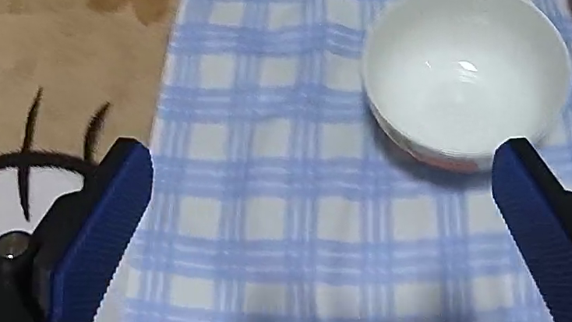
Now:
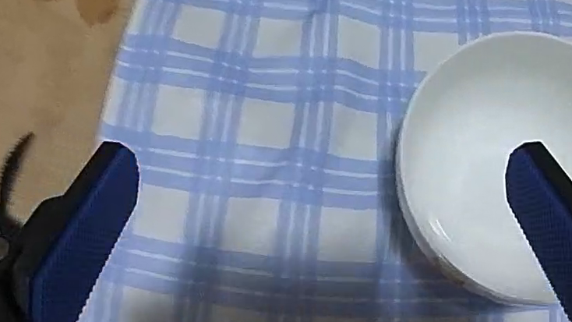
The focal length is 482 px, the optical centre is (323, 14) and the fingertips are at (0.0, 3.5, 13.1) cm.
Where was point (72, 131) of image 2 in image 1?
[140, 96]
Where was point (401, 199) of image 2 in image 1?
[375, 112]
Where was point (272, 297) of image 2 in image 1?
[289, 187]
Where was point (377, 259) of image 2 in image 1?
[364, 157]
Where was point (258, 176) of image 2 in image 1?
[275, 106]
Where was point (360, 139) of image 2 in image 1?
[348, 76]
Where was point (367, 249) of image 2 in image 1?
[356, 150]
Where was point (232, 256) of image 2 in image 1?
[260, 160]
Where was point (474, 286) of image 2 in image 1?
[438, 159]
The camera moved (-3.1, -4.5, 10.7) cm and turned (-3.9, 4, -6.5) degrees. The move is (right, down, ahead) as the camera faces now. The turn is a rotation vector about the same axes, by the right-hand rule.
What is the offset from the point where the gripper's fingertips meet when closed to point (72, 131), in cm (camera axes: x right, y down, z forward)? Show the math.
Match in image 1: (140, 96)
Lens distortion: too large to triangulate
Depth ≈ 24.6 cm
Right of the camera ≈ -14.5 cm
Down from the camera ≈ 6.8 cm
From the fingertips = (right, down, depth) - fingertips = (-14.5, 6.8, 24.6) - (0.0, 3.5, 13.1) = (-14.5, 3.3, 11.5) cm
Between the fingers? no
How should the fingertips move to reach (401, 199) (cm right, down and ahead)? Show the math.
Match in image 1: (375, 112)
Lens distortion: too large to triangulate
Depth ≈ 18.3 cm
Right of the camera ≈ 3.1 cm
Down from the camera ≈ 7.5 cm
From the fingertips = (right, down, depth) - fingertips = (3.1, 7.5, 18.3) - (0.0, 3.5, 13.1) = (3.1, 4.0, 5.2) cm
Between the fingers? no
